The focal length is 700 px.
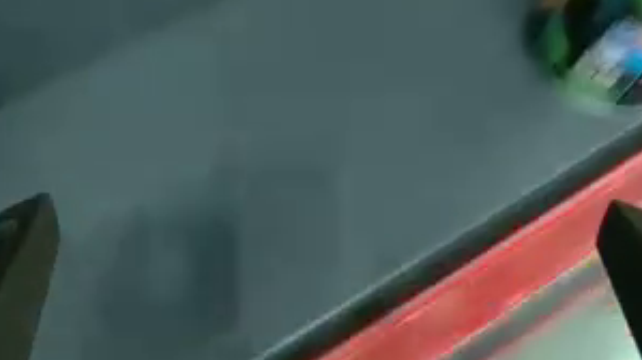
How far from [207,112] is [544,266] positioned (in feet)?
0.48

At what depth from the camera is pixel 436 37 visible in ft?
0.99

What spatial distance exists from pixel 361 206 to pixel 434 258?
33 mm

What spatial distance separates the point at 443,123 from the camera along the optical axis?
0.28m

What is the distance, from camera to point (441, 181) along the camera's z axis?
271 millimetres

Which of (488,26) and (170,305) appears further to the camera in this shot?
(488,26)

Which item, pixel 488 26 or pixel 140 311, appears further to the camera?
pixel 488 26

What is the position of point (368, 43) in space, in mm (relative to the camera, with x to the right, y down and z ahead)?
(19, -55, 298)

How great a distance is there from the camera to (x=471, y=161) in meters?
0.28

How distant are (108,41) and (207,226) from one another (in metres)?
0.09

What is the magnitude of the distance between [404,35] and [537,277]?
113mm

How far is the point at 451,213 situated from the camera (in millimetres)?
265

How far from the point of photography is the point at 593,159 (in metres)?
0.28

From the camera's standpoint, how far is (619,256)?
0.408 feet

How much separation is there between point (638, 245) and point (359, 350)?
0.14 m

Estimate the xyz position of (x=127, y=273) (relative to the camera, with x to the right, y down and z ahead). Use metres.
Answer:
(-0.068, 0.033, 0.243)

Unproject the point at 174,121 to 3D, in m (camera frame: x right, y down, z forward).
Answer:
(-0.057, -0.022, 0.274)

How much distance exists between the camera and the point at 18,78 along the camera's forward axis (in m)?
0.28

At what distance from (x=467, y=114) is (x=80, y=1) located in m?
0.16

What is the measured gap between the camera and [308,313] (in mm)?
241
